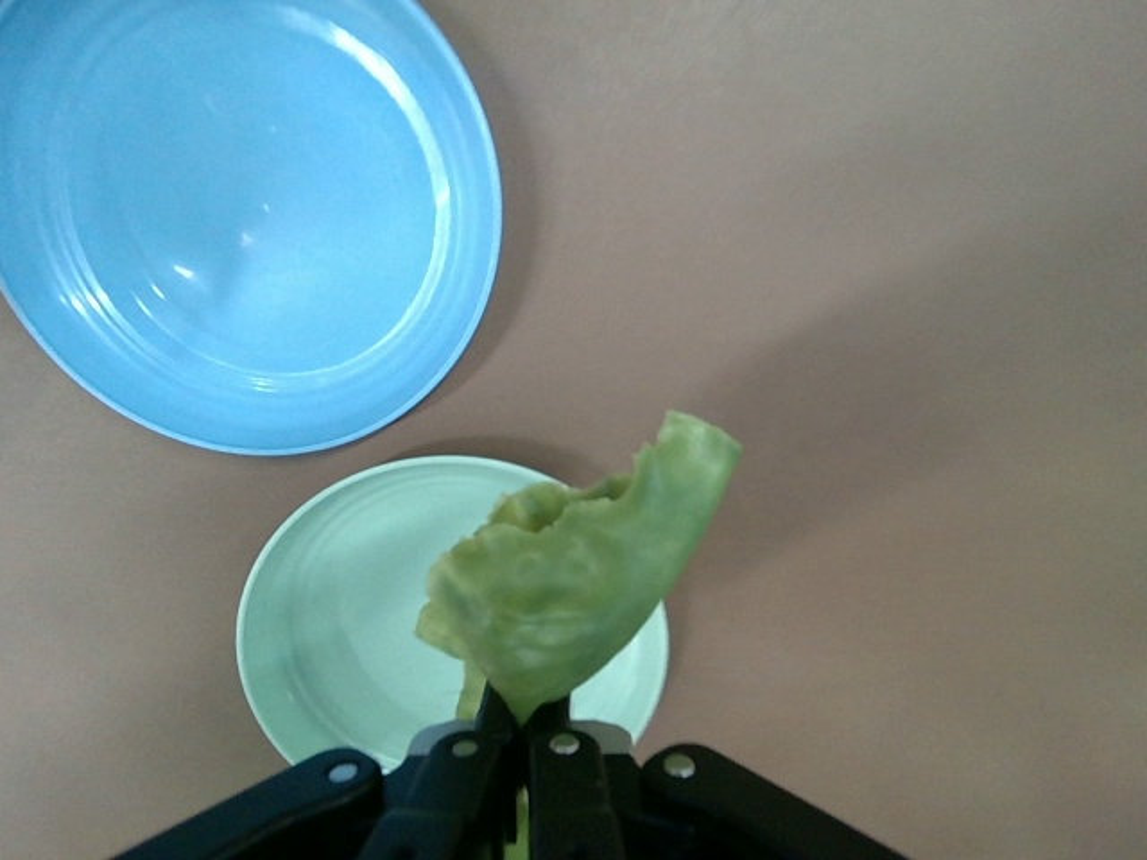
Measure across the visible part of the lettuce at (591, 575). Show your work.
True size ≈ 3.9 cm
Opposite edges: (513, 494), (641, 627)
Size in pixels = sqrt((641 - 513)^2 + (627 - 494)^2) = 185 px
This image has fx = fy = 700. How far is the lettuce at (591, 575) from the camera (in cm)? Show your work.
Distance from the camera = focal length * true size / size in pixels = 700 * 3.9 / 185 = 14.8 cm
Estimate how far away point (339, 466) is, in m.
0.32
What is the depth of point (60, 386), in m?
0.30
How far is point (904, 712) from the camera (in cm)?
36.9
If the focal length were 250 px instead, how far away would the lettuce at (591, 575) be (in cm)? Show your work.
Distance from the camera = focal length * true size / size in pixels = 250 * 3.9 / 185 = 5.3 cm
